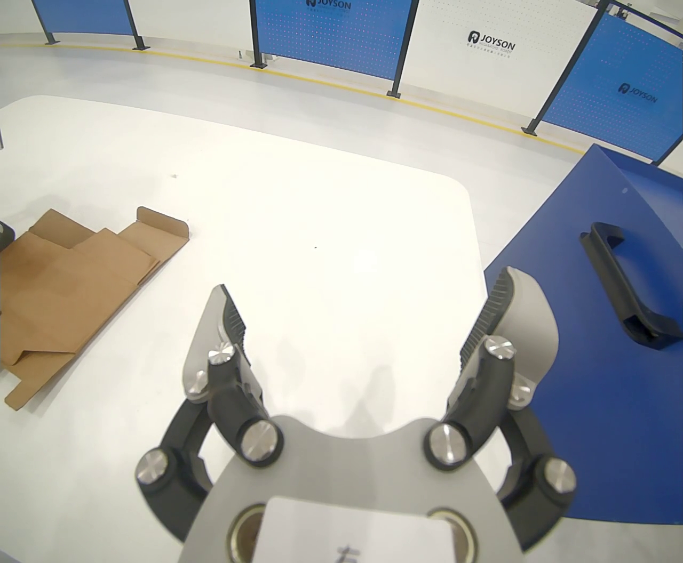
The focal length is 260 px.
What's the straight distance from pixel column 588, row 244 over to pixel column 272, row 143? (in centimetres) 49.9cm
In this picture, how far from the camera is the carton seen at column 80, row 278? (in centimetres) 24.4cm
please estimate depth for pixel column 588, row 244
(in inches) 10.8in
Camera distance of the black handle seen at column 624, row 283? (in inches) 9.2in
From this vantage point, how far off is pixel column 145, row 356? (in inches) 8.9in
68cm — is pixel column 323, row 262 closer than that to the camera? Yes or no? yes
